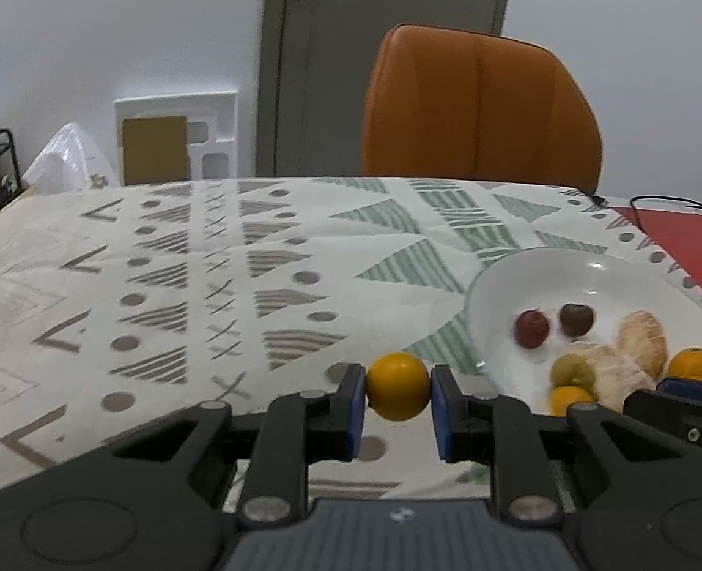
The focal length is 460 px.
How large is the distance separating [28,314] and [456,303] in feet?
0.998

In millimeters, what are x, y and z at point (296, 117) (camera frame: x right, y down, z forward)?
(-203, -598, 1547)

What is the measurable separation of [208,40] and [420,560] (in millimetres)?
1613

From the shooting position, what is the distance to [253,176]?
1.629 m

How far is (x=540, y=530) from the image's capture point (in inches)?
2.15

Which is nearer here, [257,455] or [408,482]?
[257,455]

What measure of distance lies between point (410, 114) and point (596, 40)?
831 mm

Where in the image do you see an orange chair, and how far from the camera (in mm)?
[478, 109], 719 mm

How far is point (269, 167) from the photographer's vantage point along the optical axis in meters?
1.634

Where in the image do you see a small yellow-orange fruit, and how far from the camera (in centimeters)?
(398, 385), 13.7 centimeters

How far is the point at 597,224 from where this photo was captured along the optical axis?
1.410ft

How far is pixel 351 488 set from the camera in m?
0.198

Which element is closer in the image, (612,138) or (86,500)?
(86,500)

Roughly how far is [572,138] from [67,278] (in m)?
0.785

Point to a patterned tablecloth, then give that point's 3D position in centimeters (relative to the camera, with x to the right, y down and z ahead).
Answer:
(191,287), at (-11.1, 0.2, 30.1)

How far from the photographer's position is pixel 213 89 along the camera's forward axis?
1428mm

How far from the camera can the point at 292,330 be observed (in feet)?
0.887

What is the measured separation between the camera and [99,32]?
1.207m

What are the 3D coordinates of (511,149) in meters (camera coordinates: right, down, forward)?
(0.282, -0.243, 0.748)

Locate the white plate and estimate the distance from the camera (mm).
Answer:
[532, 269], 299 mm

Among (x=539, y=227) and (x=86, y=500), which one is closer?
(x=86, y=500)
